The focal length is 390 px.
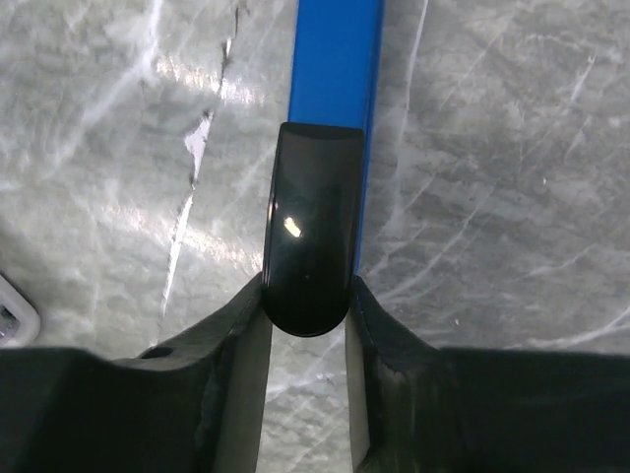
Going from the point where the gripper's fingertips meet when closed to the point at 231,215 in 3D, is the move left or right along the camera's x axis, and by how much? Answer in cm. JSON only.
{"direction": "left", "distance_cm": 3.6}

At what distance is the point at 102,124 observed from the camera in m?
0.17

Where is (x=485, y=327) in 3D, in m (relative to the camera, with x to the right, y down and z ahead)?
(0.073, 0.041, 0.172)

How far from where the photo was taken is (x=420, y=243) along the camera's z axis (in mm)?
168

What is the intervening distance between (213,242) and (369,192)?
0.08 meters

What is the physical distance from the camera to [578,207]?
6.18 inches

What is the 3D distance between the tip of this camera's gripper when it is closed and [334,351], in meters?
0.05

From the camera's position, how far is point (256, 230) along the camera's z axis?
0.18 m

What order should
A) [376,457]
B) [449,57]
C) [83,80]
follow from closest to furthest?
[376,457]
[449,57]
[83,80]

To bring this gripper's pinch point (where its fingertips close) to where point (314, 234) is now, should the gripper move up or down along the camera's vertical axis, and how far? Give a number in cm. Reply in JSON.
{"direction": "up", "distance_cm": 1.9}

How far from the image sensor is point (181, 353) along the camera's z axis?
74mm

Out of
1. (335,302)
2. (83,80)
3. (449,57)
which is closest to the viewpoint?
(335,302)

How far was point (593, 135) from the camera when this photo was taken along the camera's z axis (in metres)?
0.15

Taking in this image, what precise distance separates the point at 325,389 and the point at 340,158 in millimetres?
125

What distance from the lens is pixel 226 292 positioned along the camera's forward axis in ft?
0.60

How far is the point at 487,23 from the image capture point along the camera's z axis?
5.80 inches

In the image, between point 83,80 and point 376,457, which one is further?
point 83,80

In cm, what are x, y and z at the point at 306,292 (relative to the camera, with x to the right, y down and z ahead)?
(-0.5, 1.7, 11.5)

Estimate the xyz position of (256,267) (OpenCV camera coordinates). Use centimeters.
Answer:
(-3.0, 1.5, 18.0)

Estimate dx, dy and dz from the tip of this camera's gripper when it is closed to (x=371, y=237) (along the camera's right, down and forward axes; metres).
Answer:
(0.027, -0.017, 0.021)

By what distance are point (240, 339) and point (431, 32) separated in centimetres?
13.6

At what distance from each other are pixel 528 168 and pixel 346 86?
0.09 metres

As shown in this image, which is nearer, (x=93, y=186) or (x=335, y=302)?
(x=335, y=302)

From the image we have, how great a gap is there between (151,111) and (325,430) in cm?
17.2

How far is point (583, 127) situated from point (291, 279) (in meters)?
0.13

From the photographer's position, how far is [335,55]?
0.369ft

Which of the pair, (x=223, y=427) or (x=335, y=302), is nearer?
(x=223, y=427)
